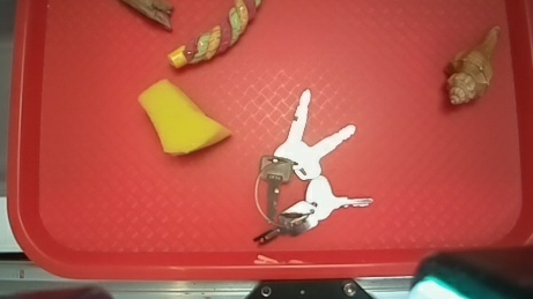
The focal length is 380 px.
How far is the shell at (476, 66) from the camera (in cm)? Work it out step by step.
Physical size ≈ 3.6 cm
Edge pixels: (451, 62), (493, 69)
Size in pixels = √((493 − 451)² + (69 − 62)²) = 43 px
Depth = focal length × physical size ÷ size in pixels = 380 × 3.6 ÷ 43 = 31.8 cm
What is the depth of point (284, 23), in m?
0.322
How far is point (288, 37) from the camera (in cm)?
32.1
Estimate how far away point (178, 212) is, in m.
0.309
